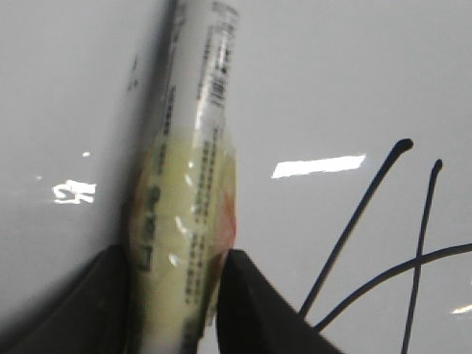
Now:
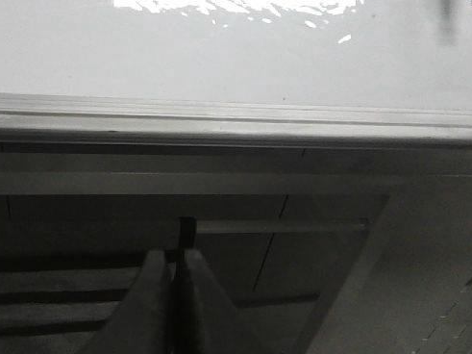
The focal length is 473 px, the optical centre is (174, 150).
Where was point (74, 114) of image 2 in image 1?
out of view
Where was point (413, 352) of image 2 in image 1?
out of view
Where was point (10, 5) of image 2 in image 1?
out of view
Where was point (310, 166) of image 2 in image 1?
out of view
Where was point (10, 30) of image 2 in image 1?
out of view
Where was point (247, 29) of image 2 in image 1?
out of view
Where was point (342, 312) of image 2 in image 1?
out of view
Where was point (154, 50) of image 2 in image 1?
out of view
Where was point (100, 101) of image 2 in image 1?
out of view
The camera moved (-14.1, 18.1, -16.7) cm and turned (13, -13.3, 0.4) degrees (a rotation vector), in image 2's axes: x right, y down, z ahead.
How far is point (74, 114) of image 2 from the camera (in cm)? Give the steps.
Match in image 1: out of view, so can't triangulate
Depth by eye: about 23.0 cm
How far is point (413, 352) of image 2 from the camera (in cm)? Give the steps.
Match in image 1: out of view, so can't triangulate
Depth by eye: about 53.8 cm
